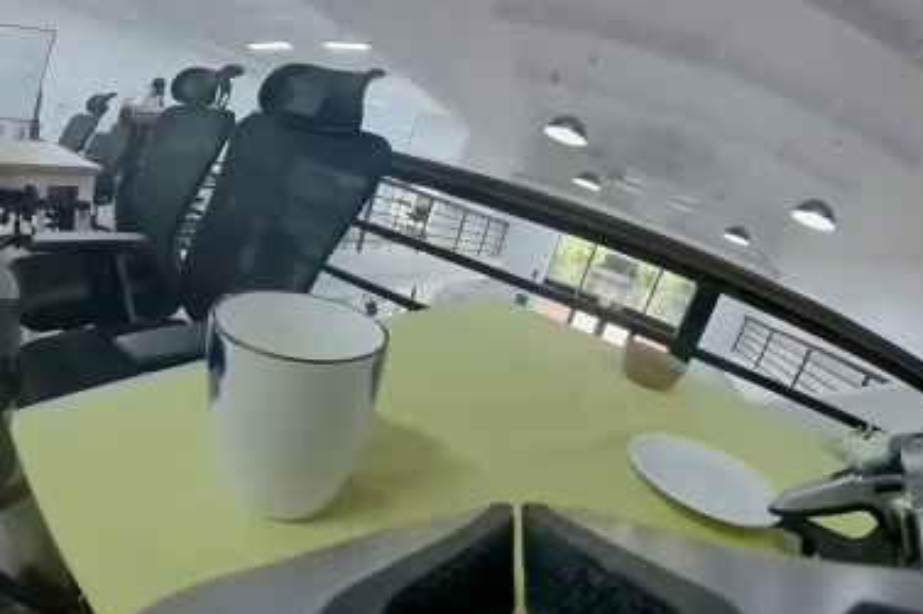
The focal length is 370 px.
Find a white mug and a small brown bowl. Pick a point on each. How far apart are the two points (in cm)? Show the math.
White mug: at (292, 402), depth ~ 12.4 cm
Small brown bowl: at (650, 358), depth ~ 53.7 cm
Difference in the image plane ~ 29.4 cm
Depth difference = 53.7 - 12.4 = 41.3 cm
Total distance = sqrt(difference in the image plane**2 + depth difference**2) = sqrt(29.4**2 + 41.3**2) = 50.7 cm
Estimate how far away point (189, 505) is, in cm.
12.8
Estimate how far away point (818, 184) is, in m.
4.03
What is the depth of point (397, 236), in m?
1.04
